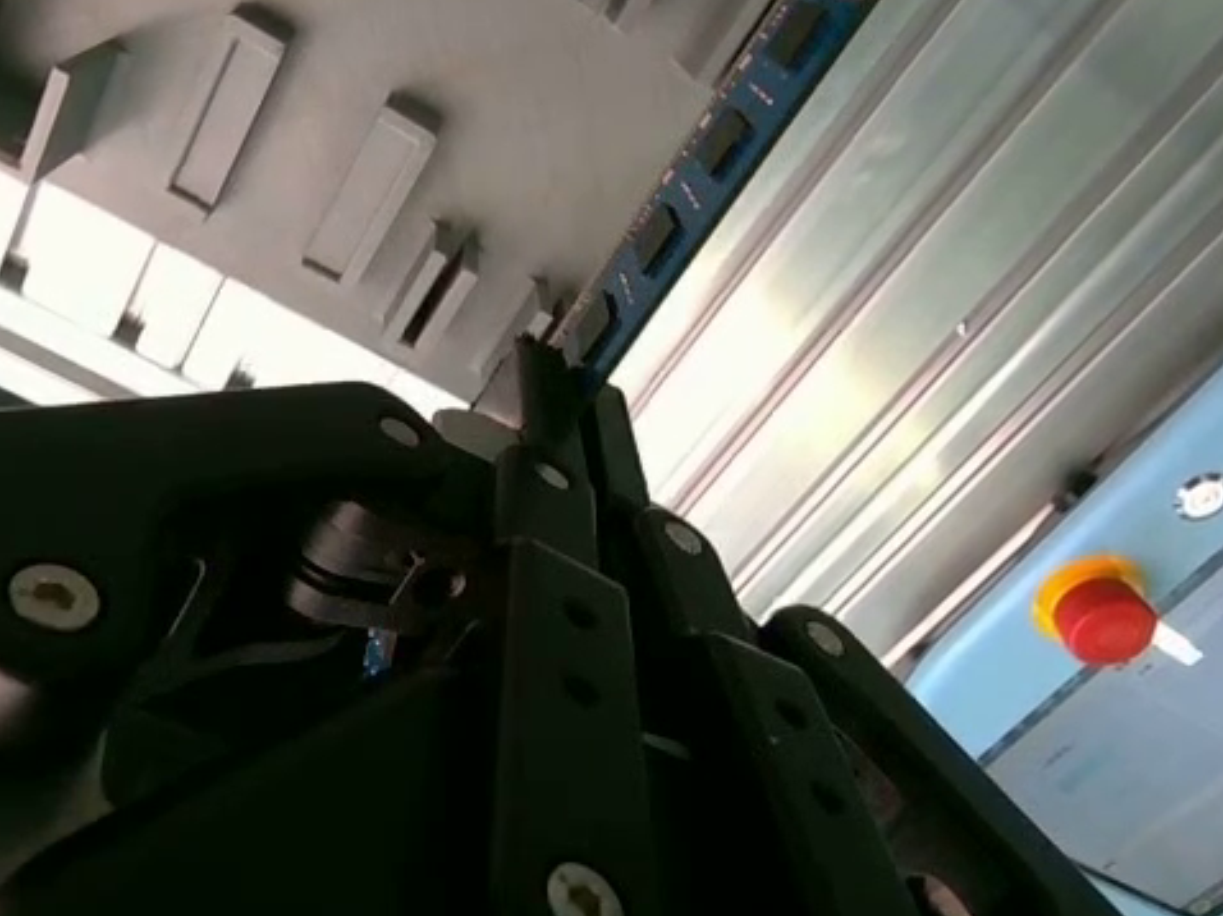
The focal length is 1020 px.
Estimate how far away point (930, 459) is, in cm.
35.8
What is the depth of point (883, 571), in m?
0.384
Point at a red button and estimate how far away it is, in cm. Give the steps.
Pixel: (1104, 620)
Endpoints: (1073, 590), (1138, 656)
Size in pixels = √((1138 − 1073)² + (656 − 590)²) = 93 px
Real size ≈ 2.9 cm
Depth = focal length × real size ÷ size in pixels = 1020 × 2.9 ÷ 93 = 31.8 cm
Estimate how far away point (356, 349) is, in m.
0.337
